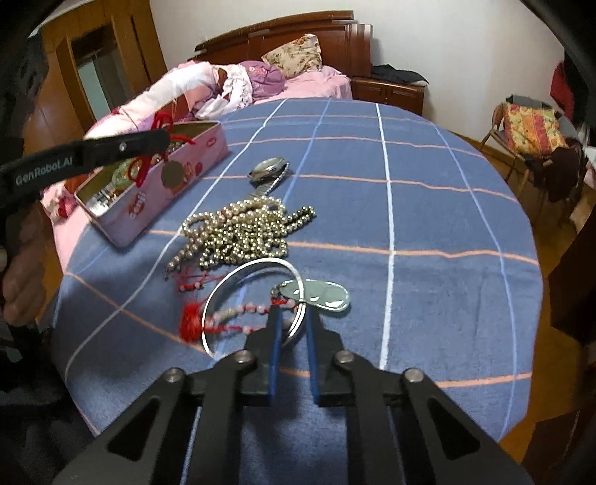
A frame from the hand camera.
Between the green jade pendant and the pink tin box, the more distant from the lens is the pink tin box.
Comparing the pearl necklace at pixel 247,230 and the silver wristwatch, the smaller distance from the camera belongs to the pearl necklace.
